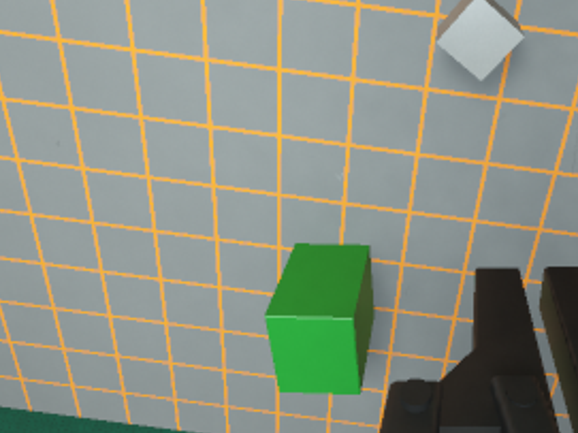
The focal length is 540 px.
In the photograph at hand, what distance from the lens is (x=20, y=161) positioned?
300 millimetres

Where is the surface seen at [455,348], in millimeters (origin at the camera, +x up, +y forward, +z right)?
(-73, 300, 95)

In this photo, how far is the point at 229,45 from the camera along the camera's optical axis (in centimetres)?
23.6

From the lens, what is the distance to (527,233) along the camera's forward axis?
0.812 feet

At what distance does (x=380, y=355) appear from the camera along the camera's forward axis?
0.32 m

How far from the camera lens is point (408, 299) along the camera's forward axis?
11.37 inches

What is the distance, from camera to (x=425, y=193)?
250 millimetres

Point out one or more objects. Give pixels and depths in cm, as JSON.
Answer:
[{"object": "cube", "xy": [478, 33], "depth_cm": 18.1}, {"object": "block", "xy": [323, 318], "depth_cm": 23.8}]

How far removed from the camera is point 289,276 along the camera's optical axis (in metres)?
0.27

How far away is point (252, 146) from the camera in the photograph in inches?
10.27
